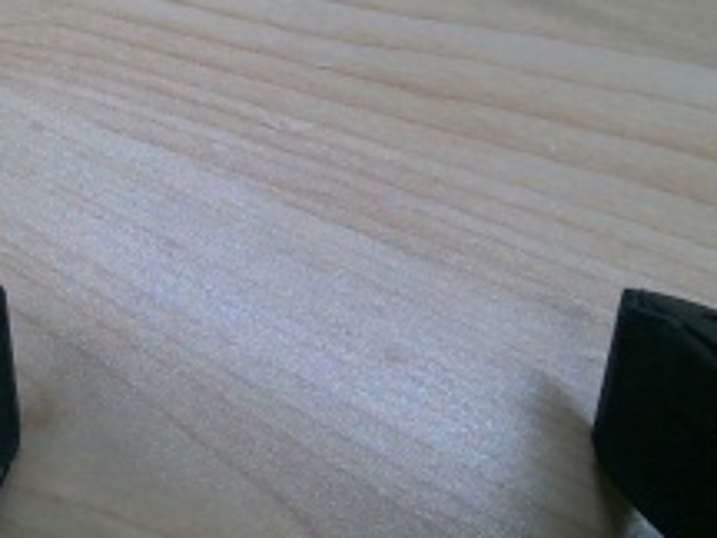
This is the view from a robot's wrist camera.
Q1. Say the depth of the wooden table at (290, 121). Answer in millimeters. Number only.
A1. 127

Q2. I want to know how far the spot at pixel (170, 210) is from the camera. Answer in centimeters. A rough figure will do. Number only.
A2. 11

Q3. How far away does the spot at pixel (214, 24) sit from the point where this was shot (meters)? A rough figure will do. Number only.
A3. 0.14

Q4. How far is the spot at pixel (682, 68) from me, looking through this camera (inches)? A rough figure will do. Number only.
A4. 6

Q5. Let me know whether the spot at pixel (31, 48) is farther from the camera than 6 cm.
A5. Yes

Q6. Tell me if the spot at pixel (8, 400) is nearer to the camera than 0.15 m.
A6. Yes

